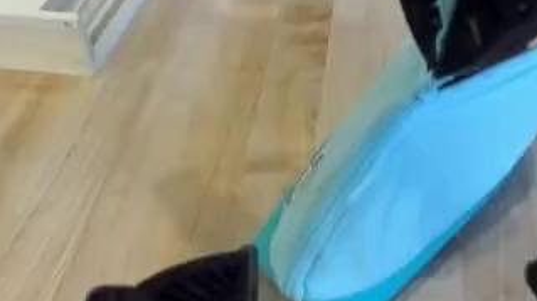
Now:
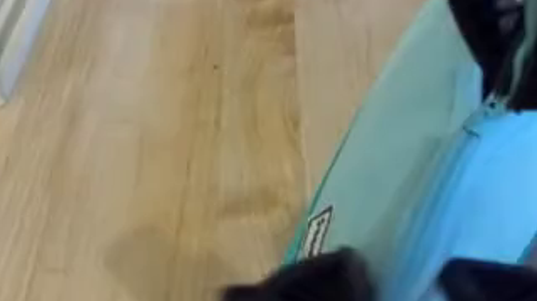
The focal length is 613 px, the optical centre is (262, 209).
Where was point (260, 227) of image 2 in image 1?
[274, 182]
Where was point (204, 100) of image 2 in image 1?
[247, 90]
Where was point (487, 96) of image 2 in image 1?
[429, 73]
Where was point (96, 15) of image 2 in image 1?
[174, 21]
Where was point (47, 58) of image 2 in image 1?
[131, 47]
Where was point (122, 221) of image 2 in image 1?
[170, 166]
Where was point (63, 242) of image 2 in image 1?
[124, 175]
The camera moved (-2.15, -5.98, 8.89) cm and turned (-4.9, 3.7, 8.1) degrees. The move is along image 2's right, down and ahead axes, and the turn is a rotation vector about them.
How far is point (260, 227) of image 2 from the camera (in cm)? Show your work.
Match in image 1: (274, 182)
Lens distortion: small
With the camera's turn undone = (274, 182) rotated by (4.9, -3.7, -8.1) degrees = (227, 131)
Shift in y = 131 − 227 = -96 px
Pixels from centre = 131 − 209 = -78 px
Depth = (focal length × move down − pixels from centre × move ahead) ÷ shift = (613 × (-5.98) − (-78) × 8.89) ÷ (-96) = (-3665.74 − (-693.42)) ÷ (-96) = -2972.32 ÷ (-96) = 31.0 cm
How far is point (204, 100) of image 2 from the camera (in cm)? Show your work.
Match in image 1: (247, 90)
Lens distortion: small
With the camera's turn undone = (247, 90) rotated by (4.9, -3.7, -8.1) degrees = (186, 40)
Shift in y = 40 − 100 = -60 px
Pixels from centre = 40 − 209 = -169 px
Depth = (focal length × move down − pixels from centre × move ahead) ÷ shift = (613 × (-5.98) − (-169) × 8.89) ÷ (-60) = (-3665.74 − (-1502.41)) ÷ (-60) = -2163.33 ÷ (-60) = 36.1 cm
